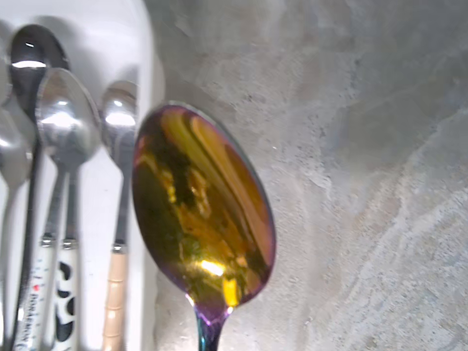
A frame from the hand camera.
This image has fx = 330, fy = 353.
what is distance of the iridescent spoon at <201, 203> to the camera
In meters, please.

0.088 meters.

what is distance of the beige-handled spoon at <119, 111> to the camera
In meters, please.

0.183 meters.

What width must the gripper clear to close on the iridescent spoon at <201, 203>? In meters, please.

0.036 meters.

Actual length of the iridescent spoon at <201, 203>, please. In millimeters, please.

56 millimeters.

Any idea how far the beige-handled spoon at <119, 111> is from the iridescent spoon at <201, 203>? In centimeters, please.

11.3 centimeters.

